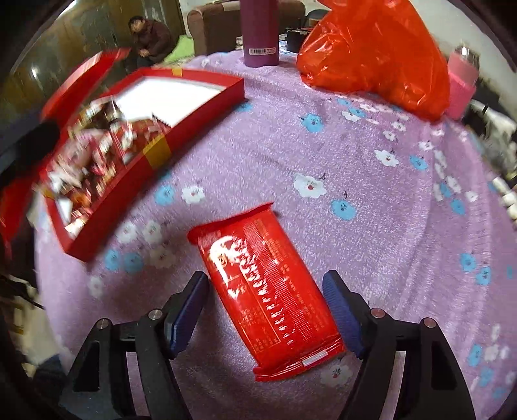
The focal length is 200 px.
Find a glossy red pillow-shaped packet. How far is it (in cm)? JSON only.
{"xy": [275, 305], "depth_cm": 10.2}
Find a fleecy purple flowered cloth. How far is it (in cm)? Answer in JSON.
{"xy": [381, 196], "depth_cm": 14.7}
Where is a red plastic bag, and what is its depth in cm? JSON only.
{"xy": [332, 61], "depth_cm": 18.7}
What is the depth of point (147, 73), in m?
0.250
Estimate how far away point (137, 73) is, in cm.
23.9
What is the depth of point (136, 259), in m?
0.129
